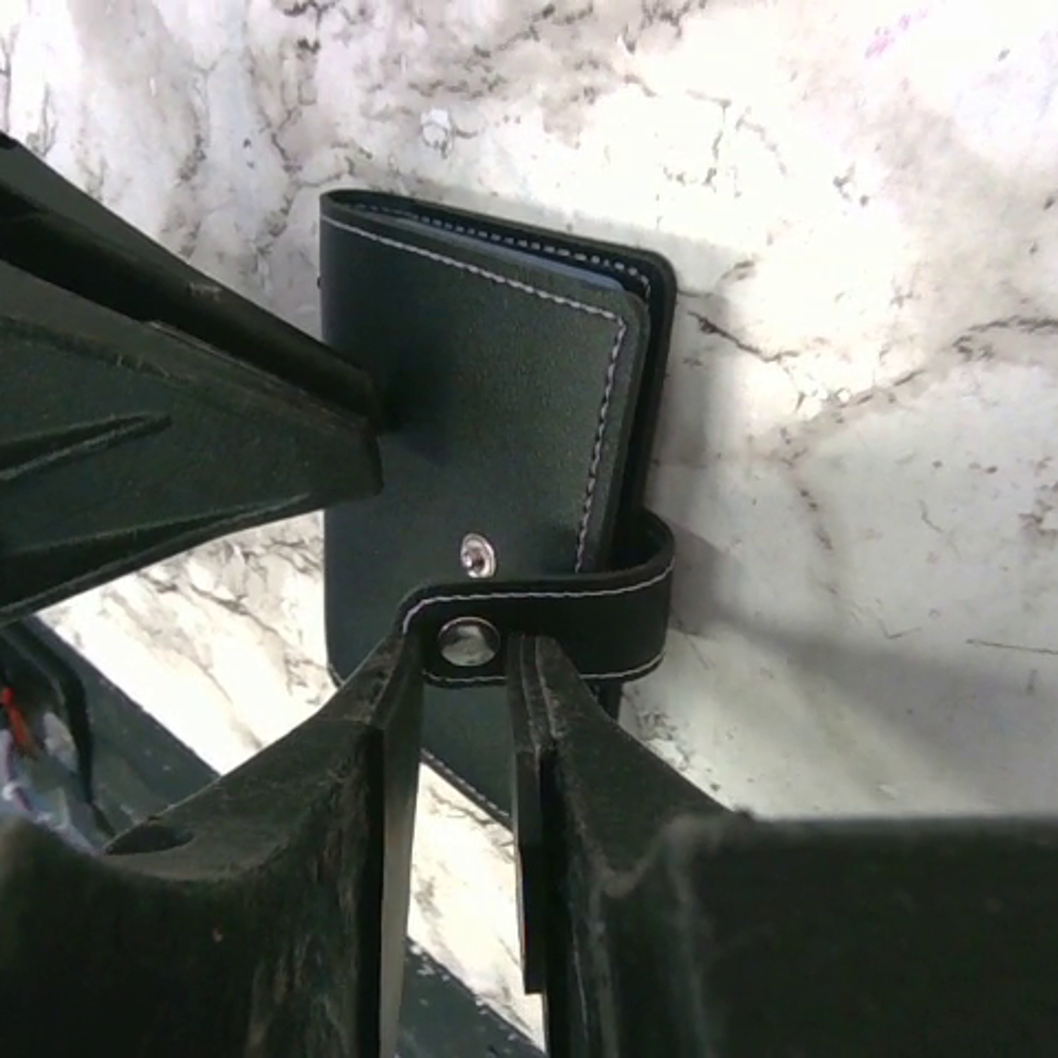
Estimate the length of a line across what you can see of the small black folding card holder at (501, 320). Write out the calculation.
Real span ≈ 11.1 cm
Opposite edges: (489, 809), (499, 221)
Apparent span = √((499 - 489)² + (809 - 221)²) = 588 px
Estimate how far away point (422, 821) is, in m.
0.247
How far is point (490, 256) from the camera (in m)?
0.150
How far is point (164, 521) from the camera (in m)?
0.162
